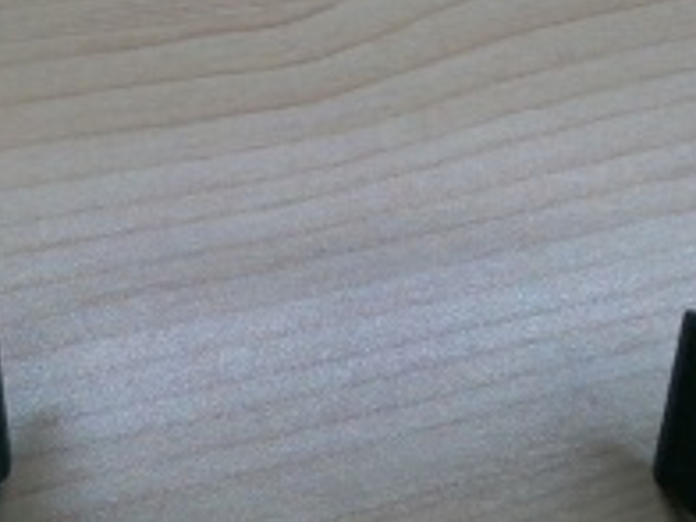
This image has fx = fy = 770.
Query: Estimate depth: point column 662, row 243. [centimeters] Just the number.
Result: 12.4
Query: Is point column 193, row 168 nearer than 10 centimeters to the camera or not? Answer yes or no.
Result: No.
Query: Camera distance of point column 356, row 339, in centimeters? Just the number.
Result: 11.0
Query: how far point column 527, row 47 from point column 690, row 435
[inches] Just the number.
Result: 3.1
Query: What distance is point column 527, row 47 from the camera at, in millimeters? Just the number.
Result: 142
